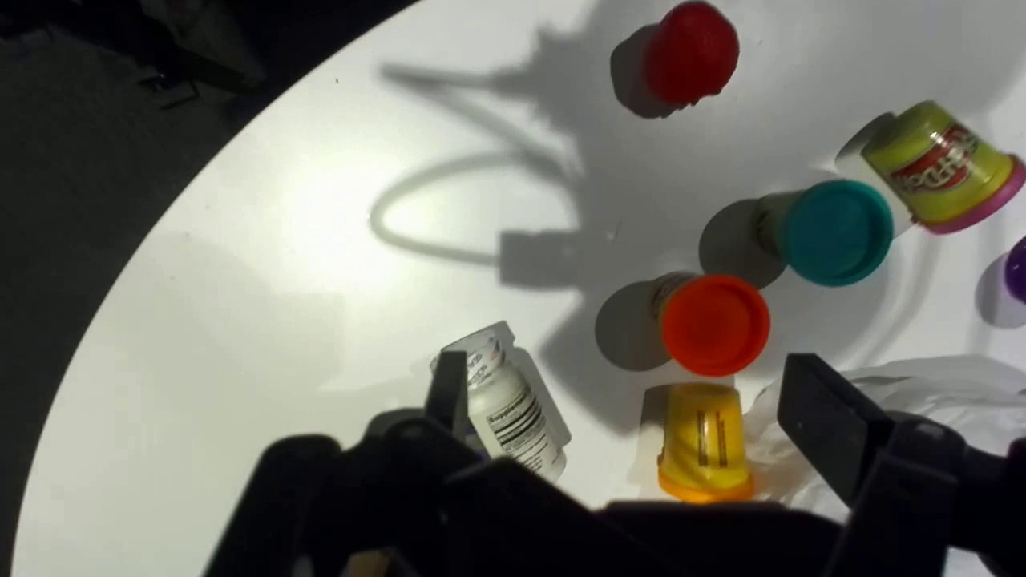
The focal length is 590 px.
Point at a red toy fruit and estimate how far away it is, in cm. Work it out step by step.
Position in the image: (692, 50)
Endpoints: (654, 36), (731, 75)
Apparent size = sqrt((731 - 654)^2 + (75 - 36)^2) = 86 px
Actual size ≈ 4.1 cm
Distance = focal length * actual size / apparent size = 590 * 4.1 / 86 = 28.1 cm
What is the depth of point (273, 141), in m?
0.306
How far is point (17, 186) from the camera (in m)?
1.049
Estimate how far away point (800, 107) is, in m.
0.316
